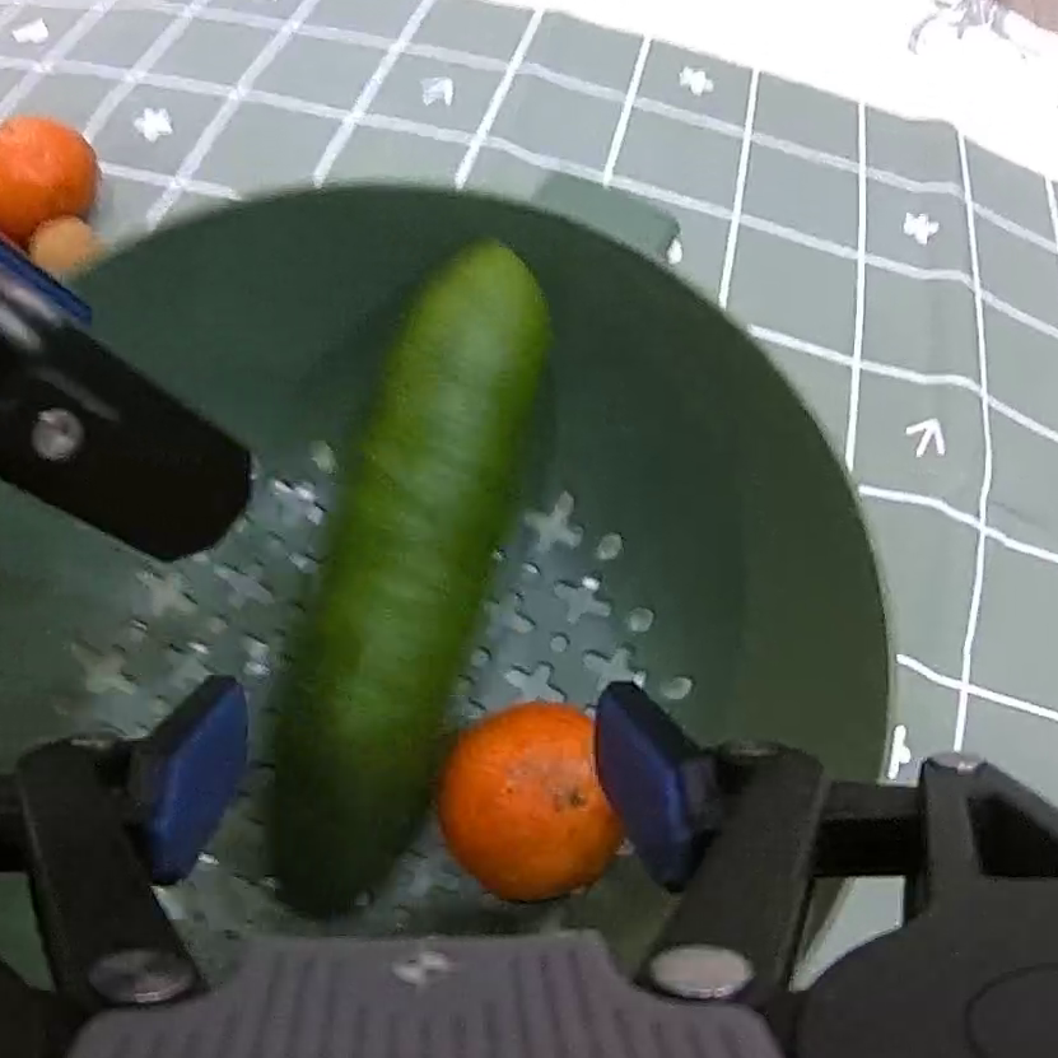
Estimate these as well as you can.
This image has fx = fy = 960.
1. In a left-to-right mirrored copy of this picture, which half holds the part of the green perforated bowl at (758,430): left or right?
left
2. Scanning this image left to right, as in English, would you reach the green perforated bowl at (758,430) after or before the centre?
after
